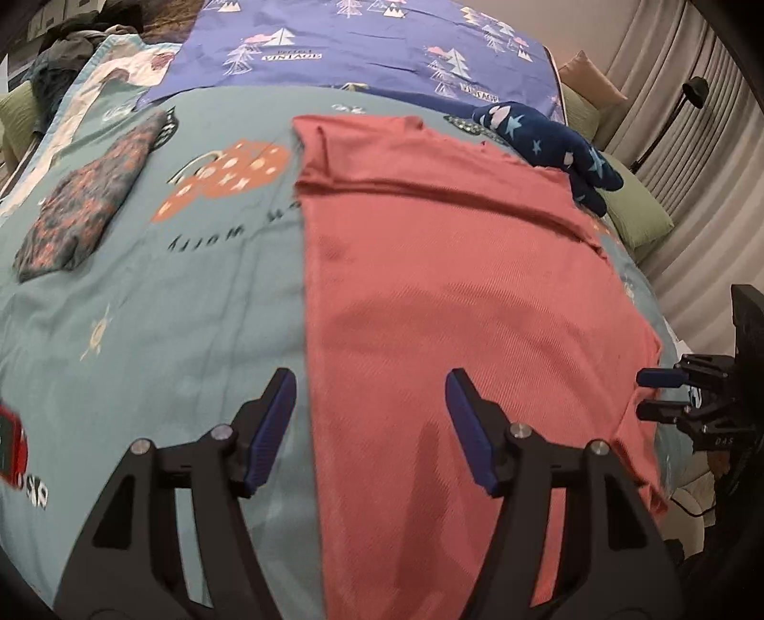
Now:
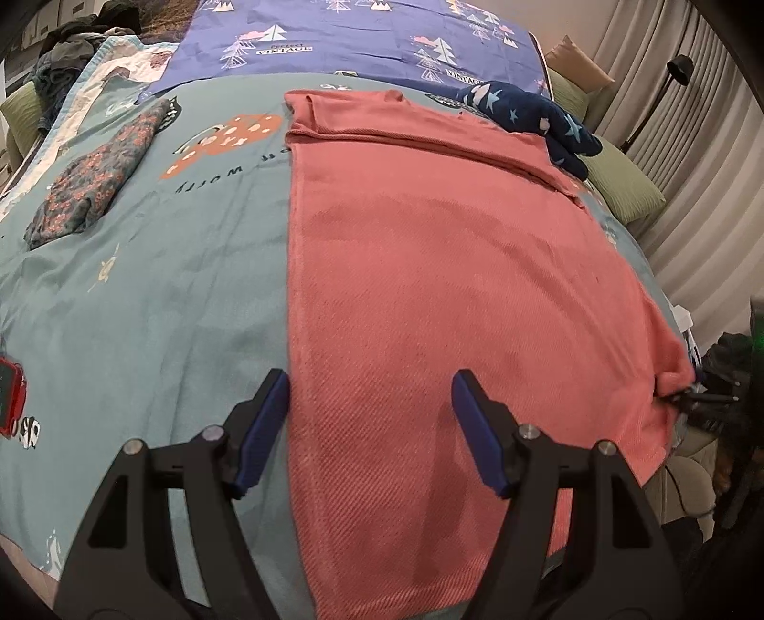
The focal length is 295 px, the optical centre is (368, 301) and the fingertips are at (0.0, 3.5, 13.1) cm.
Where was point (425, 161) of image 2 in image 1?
[456, 223]
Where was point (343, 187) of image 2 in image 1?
[366, 271]
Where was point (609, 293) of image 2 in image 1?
[628, 368]
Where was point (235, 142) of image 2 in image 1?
[236, 182]
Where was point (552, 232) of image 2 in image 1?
[581, 308]
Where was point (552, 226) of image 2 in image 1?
[580, 299]
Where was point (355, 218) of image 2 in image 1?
[376, 311]
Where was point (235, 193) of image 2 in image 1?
[237, 267]
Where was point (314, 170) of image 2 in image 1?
[330, 241]
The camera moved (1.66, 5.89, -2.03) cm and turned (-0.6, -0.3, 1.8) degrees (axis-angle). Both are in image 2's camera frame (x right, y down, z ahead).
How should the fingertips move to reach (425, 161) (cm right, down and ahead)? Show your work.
In image 1: (456, 223)
Lens distortion: too large to triangulate
Estimated depth ~ 24.0 cm
Right of the camera ~ 5.1 cm
Down from the camera ~ -12.5 cm
From the fingertips = (right, down, depth) - fingertips = (5.1, -12.5, 24.0) - (0.0, 3.5, 13.1) = (5.1, -16.0, 10.9) cm
Is that point where the fingertips would close? no
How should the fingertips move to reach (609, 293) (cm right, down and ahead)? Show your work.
In image 1: (628, 368)
Lens distortion: too large to triangulate
Estimated depth ~ 20.0 cm
Right of the camera ~ 21.8 cm
Down from the camera ~ -0.7 cm
From the fingertips = (right, down, depth) - fingertips = (21.8, -0.7, 20.0) - (0.0, 3.5, 13.1) = (21.8, -4.2, 6.9) cm
Is that point where the fingertips would close? no
